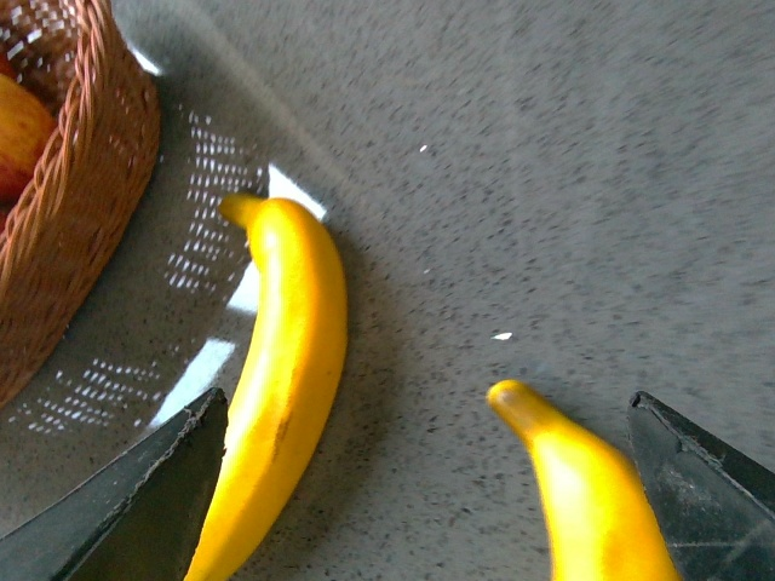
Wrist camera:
What planar move lines the claw up with the apple at x=28, y=126, no forward motion in centimetres?
19.0 cm to the left, 2.3 cm up
What planar move lines the claw up with the wicker basket at x=65, y=47, no forward motion in centimetres?
21.1 cm to the left, 5.5 cm up
am I lined up on the banana at x=292, y=372 to within 4 cm
No
What depth does the camera see the banana at x=292, y=372 at in centimetres?
19.0 cm
Project the fingertip-to-apple at x=28, y=126 vector onto the approach axis: how long is it in centimetres?
17.6 cm
